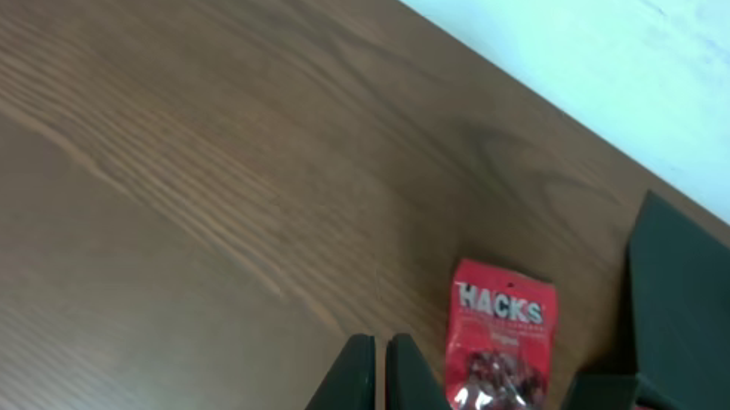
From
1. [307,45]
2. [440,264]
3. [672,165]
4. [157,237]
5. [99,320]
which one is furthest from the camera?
[672,165]

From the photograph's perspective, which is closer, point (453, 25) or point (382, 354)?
point (382, 354)

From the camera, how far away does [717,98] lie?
46.8 cm

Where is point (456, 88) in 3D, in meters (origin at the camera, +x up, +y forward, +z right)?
(0.132, 0.534, 0.104)

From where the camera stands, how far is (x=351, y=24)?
1.737ft

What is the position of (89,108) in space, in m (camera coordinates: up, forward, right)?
(0.087, 0.434, -0.247)

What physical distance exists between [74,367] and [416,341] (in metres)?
0.27

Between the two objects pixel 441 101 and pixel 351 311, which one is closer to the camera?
pixel 351 311

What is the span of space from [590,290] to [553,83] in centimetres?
23.7

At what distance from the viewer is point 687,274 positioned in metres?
0.52

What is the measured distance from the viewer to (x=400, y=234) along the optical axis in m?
0.46

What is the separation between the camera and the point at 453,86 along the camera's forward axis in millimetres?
534

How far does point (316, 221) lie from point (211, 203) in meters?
0.10

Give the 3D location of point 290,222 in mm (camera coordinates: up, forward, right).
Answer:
(-16, 443, -67)

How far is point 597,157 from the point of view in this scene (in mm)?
547

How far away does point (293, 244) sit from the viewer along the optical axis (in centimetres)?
43.7

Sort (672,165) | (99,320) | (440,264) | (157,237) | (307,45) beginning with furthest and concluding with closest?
(672,165) > (307,45) > (440,264) > (157,237) > (99,320)

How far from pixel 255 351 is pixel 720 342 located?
0.45 meters

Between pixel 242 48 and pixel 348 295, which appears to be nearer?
pixel 348 295

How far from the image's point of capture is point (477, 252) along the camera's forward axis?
47.5 cm

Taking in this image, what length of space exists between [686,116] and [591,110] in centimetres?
9.6

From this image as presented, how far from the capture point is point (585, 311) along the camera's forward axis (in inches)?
18.96

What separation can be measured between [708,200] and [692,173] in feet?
0.15
